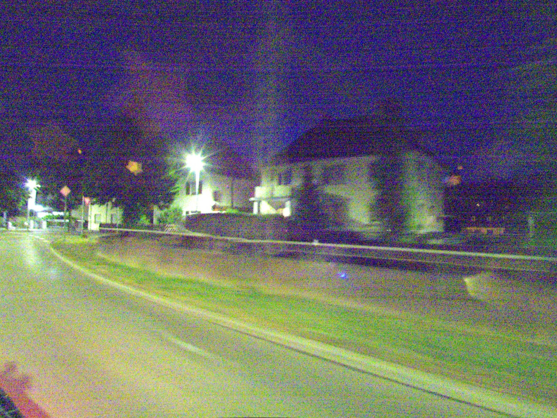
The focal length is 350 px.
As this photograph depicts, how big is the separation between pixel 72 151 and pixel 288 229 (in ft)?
95.2

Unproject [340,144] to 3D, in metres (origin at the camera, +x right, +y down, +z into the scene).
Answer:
(4.77, -4.84, 27.18)

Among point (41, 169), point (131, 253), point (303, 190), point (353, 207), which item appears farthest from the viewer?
point (41, 169)

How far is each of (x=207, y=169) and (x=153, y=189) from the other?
15770 millimetres

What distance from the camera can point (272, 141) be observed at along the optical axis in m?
7.07

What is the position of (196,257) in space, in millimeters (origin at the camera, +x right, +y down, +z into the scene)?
(-1771, 1016, 7395)

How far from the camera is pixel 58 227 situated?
43.4 metres

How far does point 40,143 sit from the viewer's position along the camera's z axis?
32.8m

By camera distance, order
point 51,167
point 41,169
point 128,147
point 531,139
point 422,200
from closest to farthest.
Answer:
1. point 531,139
2. point 422,200
3. point 128,147
4. point 41,169
5. point 51,167

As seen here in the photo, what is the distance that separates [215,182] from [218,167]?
1.92 meters

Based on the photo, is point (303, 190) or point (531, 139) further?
point (303, 190)

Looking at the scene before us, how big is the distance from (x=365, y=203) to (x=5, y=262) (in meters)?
20.1

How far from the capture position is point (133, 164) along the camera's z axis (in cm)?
1878

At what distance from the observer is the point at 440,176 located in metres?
28.1

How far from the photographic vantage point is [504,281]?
37.6 feet

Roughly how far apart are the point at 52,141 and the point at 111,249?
30028 millimetres

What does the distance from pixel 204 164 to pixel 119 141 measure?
1736cm

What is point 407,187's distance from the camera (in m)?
13.4

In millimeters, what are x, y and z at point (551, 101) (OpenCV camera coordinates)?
(3371, -1286, 4485)

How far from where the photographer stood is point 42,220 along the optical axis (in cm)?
4636

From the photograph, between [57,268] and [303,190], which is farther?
[303,190]

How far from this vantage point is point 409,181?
1350 cm

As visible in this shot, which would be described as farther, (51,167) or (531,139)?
(51,167)
